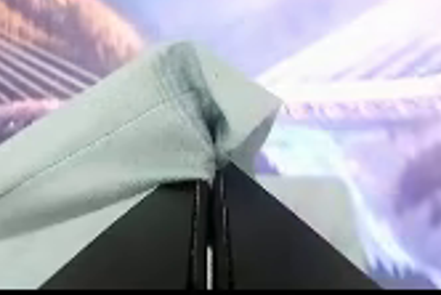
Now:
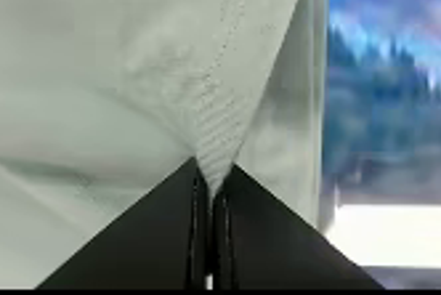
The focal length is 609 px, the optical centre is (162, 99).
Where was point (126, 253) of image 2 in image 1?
on the gripper
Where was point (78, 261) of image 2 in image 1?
on the gripper
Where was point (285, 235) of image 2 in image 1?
on the gripper
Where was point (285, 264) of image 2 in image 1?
on the gripper
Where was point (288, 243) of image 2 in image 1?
on the gripper
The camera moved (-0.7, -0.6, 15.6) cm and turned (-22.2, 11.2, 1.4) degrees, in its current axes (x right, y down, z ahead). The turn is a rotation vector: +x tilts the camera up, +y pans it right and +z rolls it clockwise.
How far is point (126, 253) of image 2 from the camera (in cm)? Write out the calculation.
Match in image 1: it moves with the camera, so can't triangulate
Depth: about 11.4 cm
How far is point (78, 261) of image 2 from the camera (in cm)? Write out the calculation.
Match in image 1: it moves with the camera, so can't triangulate
Depth: about 11.2 cm
